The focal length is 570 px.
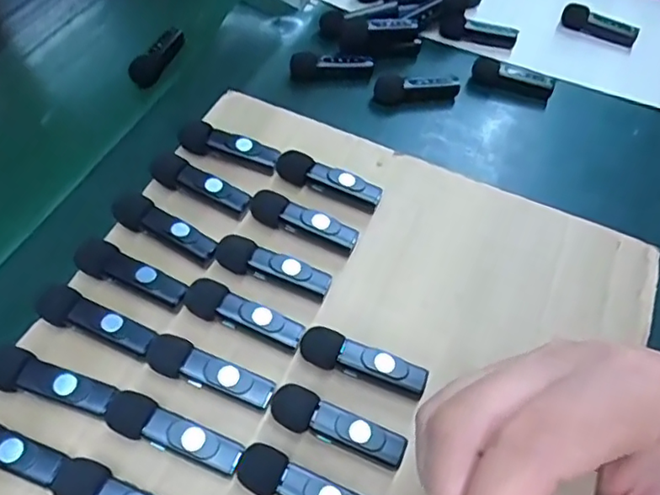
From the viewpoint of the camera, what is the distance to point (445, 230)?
34.4cm

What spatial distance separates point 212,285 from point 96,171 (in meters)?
0.165

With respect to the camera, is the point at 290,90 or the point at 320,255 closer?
the point at 320,255

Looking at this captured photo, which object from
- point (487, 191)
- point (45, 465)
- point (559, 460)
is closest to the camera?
point (559, 460)

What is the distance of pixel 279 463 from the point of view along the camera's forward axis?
0.257m

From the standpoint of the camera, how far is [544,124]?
17.18 inches

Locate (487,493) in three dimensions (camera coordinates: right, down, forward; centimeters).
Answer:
(4.0, 6.2, 14.4)

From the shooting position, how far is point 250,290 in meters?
0.314

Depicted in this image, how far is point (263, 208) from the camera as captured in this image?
13.13 inches

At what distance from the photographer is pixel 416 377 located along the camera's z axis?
28.4 centimetres

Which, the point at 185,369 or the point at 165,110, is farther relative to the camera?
the point at 165,110

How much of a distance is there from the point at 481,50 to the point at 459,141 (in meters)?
0.113

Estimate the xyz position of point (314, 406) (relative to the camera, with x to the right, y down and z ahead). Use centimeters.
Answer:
(-0.7, 7.5, 27.2)

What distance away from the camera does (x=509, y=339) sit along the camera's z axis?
1.021ft

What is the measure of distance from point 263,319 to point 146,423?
0.072 metres

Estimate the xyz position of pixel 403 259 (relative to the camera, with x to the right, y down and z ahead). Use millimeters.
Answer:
(43, 7, 333)

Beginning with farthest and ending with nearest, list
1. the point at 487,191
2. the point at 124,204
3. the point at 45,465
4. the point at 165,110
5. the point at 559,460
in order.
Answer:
the point at 165,110, the point at 487,191, the point at 124,204, the point at 45,465, the point at 559,460

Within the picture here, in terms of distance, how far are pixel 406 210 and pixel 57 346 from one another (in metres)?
0.205

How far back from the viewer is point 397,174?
0.368 m

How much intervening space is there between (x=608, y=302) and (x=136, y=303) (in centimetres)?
26.1

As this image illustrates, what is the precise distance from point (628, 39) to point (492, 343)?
1.100ft

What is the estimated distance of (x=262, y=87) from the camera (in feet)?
1.504

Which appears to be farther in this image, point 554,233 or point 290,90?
point 290,90
